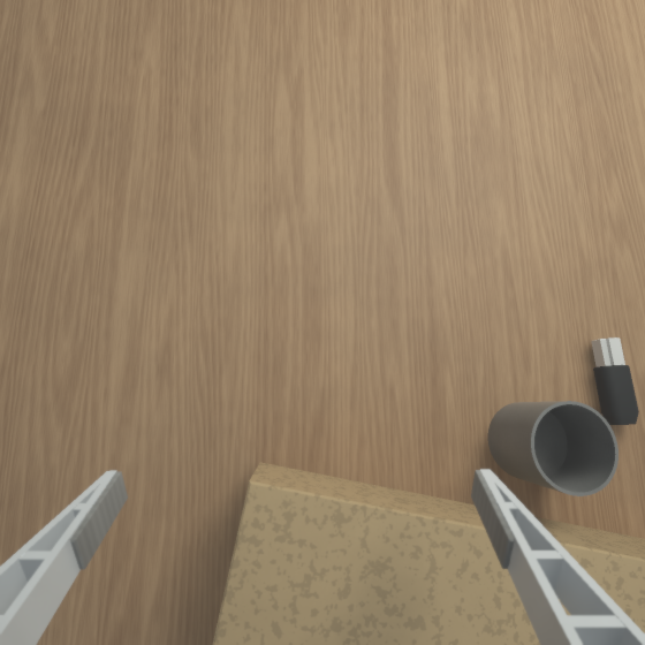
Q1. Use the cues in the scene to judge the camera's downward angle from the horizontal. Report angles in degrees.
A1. Approximately 77 deg

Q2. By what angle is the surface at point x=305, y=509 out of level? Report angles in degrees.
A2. Approximately 0 deg

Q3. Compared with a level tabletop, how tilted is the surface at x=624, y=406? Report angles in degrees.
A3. Approximately 2 deg

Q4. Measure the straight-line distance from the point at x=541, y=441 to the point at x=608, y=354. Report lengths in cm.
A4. Approximately 6.2 centimetres

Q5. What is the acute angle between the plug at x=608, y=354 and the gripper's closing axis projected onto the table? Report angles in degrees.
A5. Approximately 87 deg

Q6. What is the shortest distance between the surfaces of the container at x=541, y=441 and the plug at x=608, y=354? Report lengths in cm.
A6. Approximately 2.6 centimetres

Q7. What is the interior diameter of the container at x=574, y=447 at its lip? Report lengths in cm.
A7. Approximately 3.7 centimetres

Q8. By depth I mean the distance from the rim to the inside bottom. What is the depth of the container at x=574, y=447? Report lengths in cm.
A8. Approximately 3.1 centimetres

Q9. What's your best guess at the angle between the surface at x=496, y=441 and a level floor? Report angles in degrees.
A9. Approximately 90 deg

